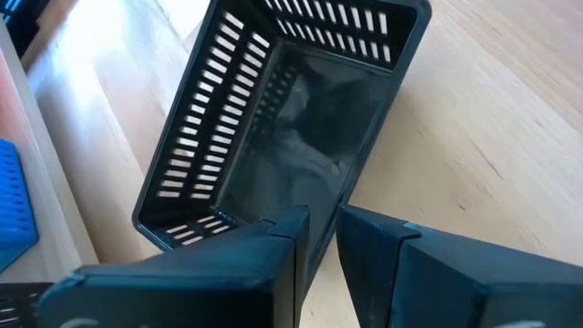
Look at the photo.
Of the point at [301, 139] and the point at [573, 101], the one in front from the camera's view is the point at [573, 101].
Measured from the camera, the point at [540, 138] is 0.140 meters away.
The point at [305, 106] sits 0.198 meters from the camera.
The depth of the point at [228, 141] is 0.210 meters.
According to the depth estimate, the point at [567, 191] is 0.135 meters from the camera.
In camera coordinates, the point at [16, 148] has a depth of 0.251 meters.
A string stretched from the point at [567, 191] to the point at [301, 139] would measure 0.138 meters.
